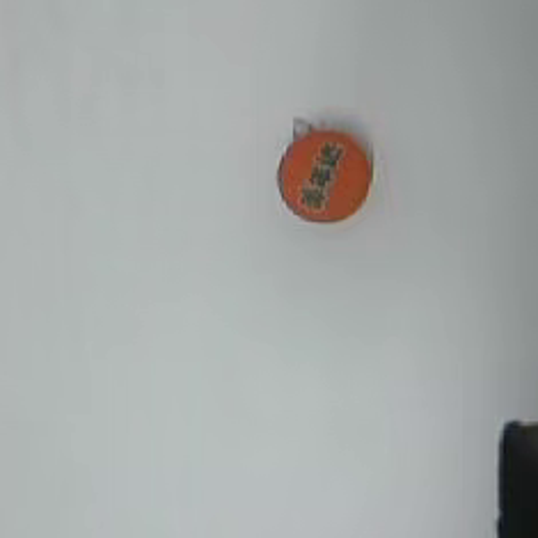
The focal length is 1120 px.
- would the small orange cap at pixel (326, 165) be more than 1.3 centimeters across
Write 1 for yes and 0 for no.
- 1
